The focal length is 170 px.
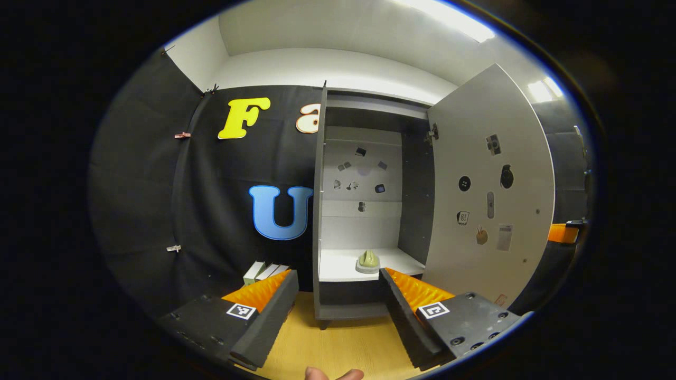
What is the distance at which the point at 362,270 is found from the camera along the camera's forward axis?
0.480m

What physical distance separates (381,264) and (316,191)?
38.5cm

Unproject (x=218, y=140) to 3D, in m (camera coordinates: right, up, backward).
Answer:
(-0.658, 0.333, -0.728)

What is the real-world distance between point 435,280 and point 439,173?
38.5 centimetres

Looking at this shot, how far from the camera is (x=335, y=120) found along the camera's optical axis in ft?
2.130

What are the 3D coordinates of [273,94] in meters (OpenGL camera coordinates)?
(-0.398, 0.709, -0.836)

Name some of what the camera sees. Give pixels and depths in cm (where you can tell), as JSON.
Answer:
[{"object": "cabinet door", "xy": [488, 184]}, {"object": "table", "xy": [338, 349]}, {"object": "white shelf", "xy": [338, 266], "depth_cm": 52.8}]

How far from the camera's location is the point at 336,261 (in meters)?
0.580

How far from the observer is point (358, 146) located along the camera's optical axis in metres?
0.785

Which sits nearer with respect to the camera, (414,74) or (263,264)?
(263,264)

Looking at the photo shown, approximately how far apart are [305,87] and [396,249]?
3.929 ft

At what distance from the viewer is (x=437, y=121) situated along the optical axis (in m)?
0.456

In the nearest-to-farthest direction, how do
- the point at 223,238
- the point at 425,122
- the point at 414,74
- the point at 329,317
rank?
the point at 329,317 → the point at 425,122 → the point at 223,238 → the point at 414,74

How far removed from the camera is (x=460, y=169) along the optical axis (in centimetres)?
36.4

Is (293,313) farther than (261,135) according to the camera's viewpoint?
No

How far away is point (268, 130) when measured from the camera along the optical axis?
2.720 feet

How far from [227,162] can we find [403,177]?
91.0cm

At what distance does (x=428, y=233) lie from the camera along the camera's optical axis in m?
0.517
